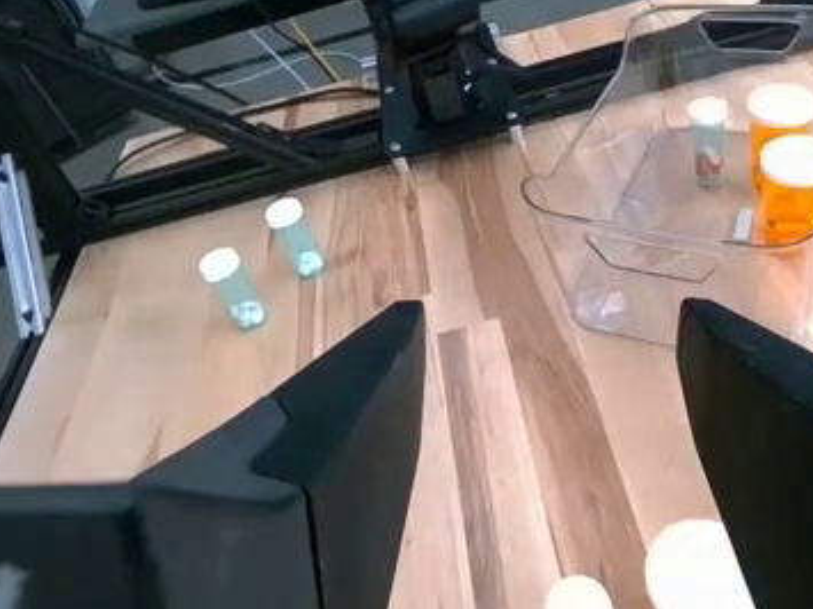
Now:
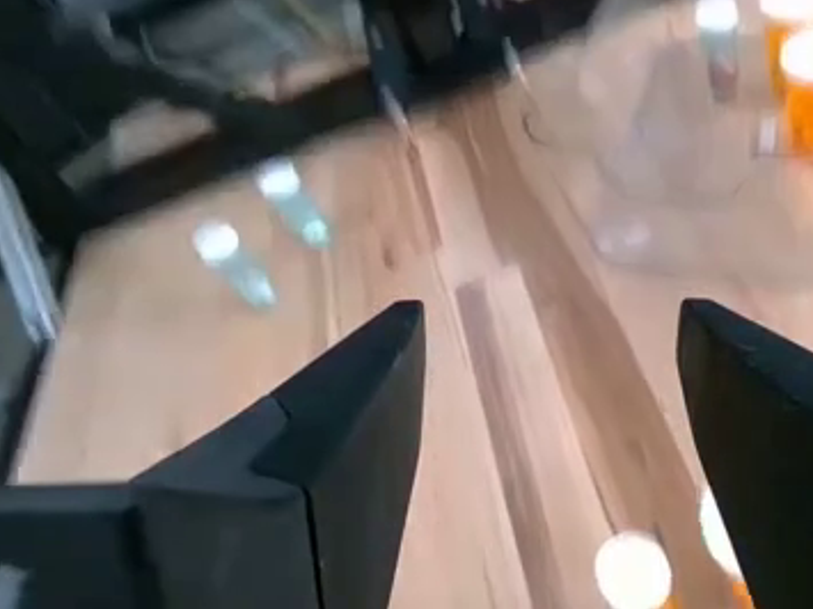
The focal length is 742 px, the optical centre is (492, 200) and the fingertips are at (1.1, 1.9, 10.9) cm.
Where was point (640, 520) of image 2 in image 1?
[589, 569]
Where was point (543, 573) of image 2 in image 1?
out of view
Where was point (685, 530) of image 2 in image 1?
[631, 579]
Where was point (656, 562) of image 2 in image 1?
[602, 603]
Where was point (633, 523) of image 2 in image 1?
[583, 570]
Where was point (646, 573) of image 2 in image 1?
out of view
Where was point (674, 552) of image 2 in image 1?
[618, 598]
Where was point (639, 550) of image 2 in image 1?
[587, 592]
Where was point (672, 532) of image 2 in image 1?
[617, 581]
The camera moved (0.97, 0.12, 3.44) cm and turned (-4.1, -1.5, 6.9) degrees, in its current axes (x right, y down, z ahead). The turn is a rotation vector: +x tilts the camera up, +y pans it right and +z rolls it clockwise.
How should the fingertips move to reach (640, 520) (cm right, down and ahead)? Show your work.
Same point in image 1: (589, 569)
Lens distortion: small
Corrected for the turn = (589, 569) rotated by (4.1, 1.5, -6.9) degrees = (645, 492)
Disparity in y = 492 - 520 = -28 px
Pixels from centre = 492 - 200 = 292 px
Depth = (focal length · move down - pixels from centre · move ahead) / disparity = (742 · 0.12 - 292 · 3.44) / (-28) = (89.04 - 1004.48) / (-28) = -915.44 / (-28) = 32.7 cm
Right of the camera ≈ 6.5 cm
Down from the camera ≈ 14.3 cm
From the fingertips = (right, down, depth) - fingertips = (6.5, 14.3, 32.7) - (1.1, 1.9, 10.9) = (5.4, 12.4, 21.8) cm
If I closed now, would that point be between the fingertips? no
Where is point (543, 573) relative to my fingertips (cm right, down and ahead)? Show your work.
Same point in image 1: out of view, so can't triangulate
Depth by eye ≈ 33.2 cm
Right of the camera = (x - centre x) · depth / focal length = (543 - 492) · 33.2 / 742 = 2.3 cm
Down from the camera = (y - centre y) · depth / focal length = (573 - 200) · 33.2 / 742 = 16.7 cm
From the fingertips = (right, down, depth) - fingertips = (2.3, 16.7, 33.2) - (1.1, 1.9, 10.9) = (1.2, 14.8, 22.3) cm
If I closed now, would that point be between the fingertips? no
